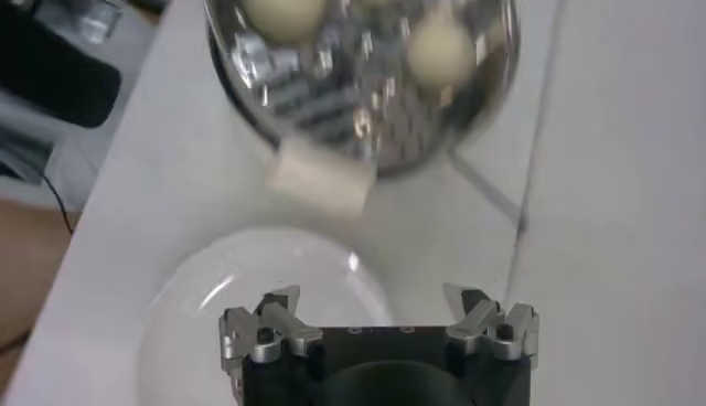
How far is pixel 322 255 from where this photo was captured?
47.9 centimetres

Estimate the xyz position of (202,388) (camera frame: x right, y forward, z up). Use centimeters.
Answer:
(-18.7, 43.8, -21.7)

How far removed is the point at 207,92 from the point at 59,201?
0.675 metres

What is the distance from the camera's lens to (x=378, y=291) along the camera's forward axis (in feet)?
1.615

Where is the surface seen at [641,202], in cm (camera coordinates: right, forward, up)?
(51.9, 65.3, 1.3)

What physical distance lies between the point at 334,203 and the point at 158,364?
304 millimetres

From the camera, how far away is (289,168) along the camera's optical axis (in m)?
0.303

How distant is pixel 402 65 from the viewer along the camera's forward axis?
0.392m

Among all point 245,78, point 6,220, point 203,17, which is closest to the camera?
point 245,78

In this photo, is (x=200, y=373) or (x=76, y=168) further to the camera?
(x=76, y=168)

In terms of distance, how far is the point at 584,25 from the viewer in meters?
0.662

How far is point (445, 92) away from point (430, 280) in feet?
0.892

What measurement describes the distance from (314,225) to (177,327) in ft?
0.684

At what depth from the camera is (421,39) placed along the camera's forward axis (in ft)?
1.208

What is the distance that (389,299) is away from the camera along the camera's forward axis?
51.4 cm

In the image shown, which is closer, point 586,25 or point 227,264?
point 227,264

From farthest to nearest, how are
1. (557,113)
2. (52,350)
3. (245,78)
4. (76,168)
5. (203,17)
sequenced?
(76,168) > (557,113) > (203,17) > (52,350) > (245,78)

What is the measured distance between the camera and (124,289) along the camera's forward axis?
433 mm

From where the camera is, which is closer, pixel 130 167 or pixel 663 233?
pixel 130 167

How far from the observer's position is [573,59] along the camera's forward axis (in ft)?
2.112

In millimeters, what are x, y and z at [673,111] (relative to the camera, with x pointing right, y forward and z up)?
(618, 699, 190)

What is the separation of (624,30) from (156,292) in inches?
36.15

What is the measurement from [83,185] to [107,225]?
1.986 ft
